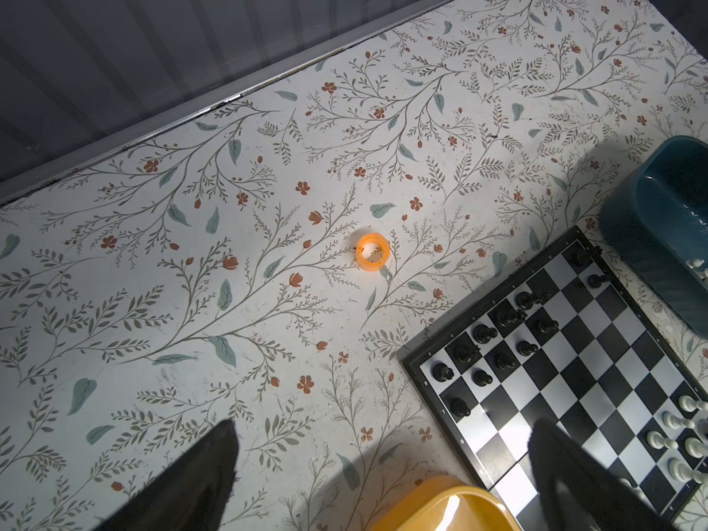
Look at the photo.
Query: How far is the white pawn at 673,421 laterally from where the fingertips are? Reply in plain English.
Result: Relative to the jaws, the side-to-side position of the white pawn at 673,421 is 321 mm to the right.
Query: How far in front of the end effector tip, along its axis, is the black-and-silver checked chessboard at 605,375? Reply in plain English.
Result: The axial distance from the jaws to the black-and-silver checked chessboard at 605,375 is 186 mm.
Query: To center the gripper on the black-and-silver checked chessboard at 605,375, go left or right? Reply in plain English.
Result: Compared with the jaws, the black-and-silver checked chessboard at 605,375 is off to the right.
Query: How far away does the white pawn at 673,421 sit from the point where this was shot? Reply in plain English.
Result: The distance from the camera to the white pawn at 673,421 is 327 mm.
